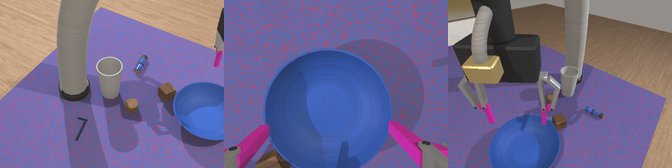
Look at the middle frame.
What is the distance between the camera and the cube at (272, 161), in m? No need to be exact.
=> About 0.27 meters.
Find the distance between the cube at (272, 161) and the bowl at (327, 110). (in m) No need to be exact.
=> 0.11 meters
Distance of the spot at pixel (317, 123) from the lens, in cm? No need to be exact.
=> Maybe 30 centimeters.
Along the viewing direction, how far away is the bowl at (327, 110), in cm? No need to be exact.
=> Around 30 centimeters.
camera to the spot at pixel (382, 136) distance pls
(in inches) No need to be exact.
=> Looks like 11 inches.
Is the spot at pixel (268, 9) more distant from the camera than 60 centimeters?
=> nope
